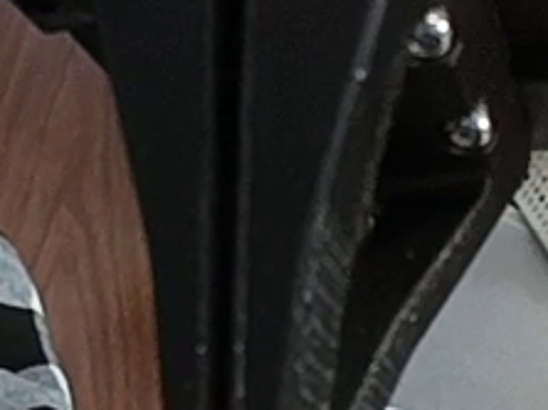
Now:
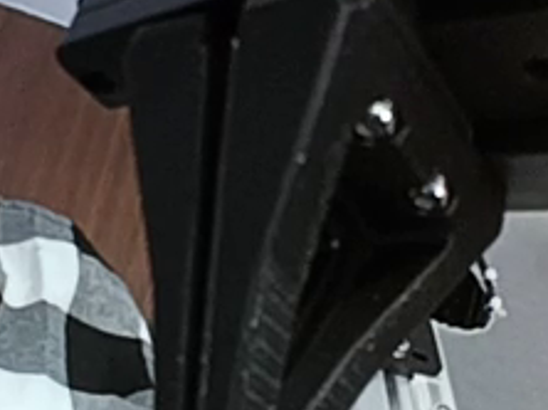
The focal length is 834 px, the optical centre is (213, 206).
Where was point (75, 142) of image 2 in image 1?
out of view
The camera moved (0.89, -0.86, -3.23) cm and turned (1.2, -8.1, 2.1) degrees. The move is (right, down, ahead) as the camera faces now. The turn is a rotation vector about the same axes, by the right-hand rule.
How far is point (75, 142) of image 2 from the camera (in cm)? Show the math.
Match in image 1: out of view, so can't triangulate
Depth: about 50.9 cm
